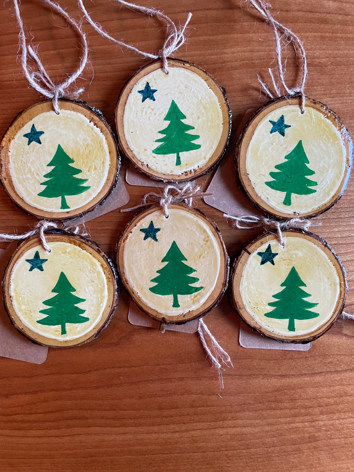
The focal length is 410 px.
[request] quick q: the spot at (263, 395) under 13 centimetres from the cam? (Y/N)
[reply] N
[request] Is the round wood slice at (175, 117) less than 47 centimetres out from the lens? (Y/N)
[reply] Y
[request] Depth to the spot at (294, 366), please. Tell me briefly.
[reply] 25.3 centimetres, roughly.
